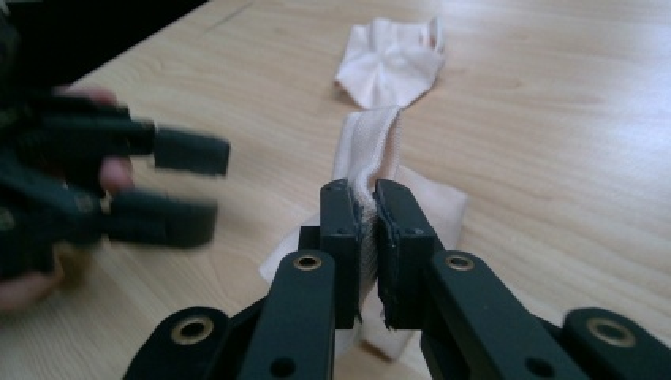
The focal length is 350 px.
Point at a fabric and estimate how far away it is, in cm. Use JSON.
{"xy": [393, 59], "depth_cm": 27.4}
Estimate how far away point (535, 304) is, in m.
0.153
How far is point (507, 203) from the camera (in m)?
0.188
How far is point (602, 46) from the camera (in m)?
0.258
